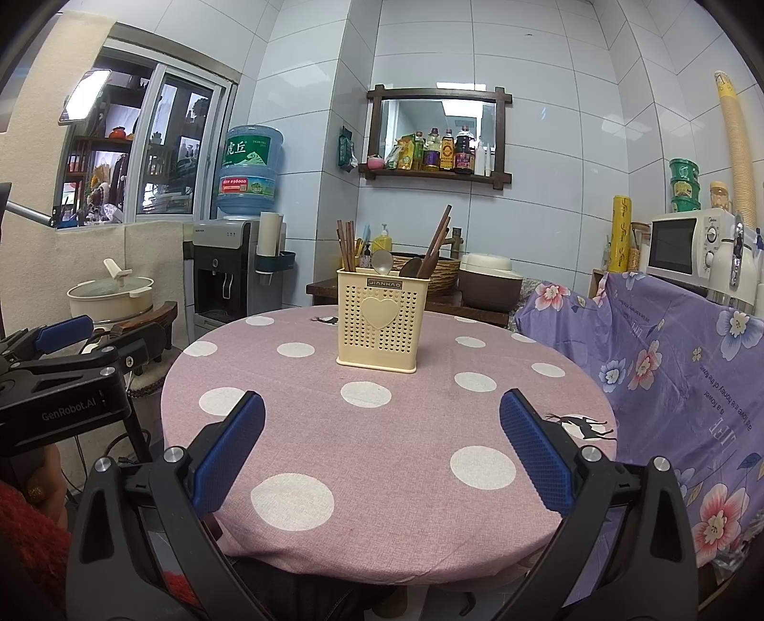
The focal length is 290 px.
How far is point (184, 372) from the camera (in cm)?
37.8
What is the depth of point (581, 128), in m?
1.060
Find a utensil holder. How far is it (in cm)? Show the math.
Position in the image: (380, 309)
Opposite edges: (338, 315), (420, 324)
Apparent size = √((420 − 338)² + (324 − 315)²) = 82 px
Physical size ≈ 13.1 cm
Distance from the camera = focal length × physical size ÷ apparent size = 290 × 13.1 ÷ 82 = 46.3 cm
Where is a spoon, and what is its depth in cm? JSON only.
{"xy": [380, 259], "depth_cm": 47.4}
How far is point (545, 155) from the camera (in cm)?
117.5
